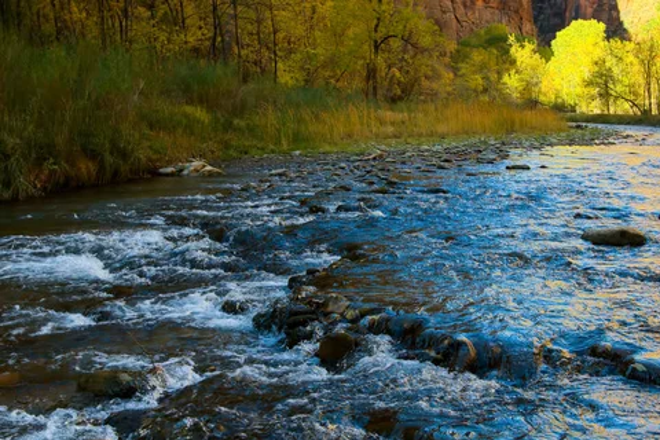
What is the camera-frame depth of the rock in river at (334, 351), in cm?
328.7
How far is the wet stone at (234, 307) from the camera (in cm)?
404.3
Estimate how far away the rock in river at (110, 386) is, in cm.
284.2
